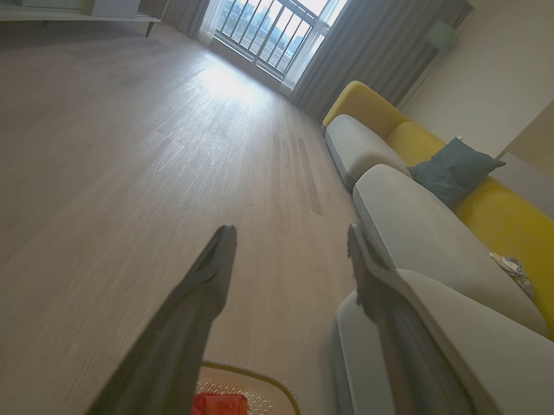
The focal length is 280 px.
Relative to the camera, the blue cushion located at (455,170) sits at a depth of 171 centimetres.
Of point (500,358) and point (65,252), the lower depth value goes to point (500,358).
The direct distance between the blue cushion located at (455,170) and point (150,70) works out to 198 centimetres.
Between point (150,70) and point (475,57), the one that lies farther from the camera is point (475,57).
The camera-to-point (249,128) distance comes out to 187 centimetres.
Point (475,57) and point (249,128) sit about 251 centimetres from each other.
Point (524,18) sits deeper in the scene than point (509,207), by 82 centimetres.
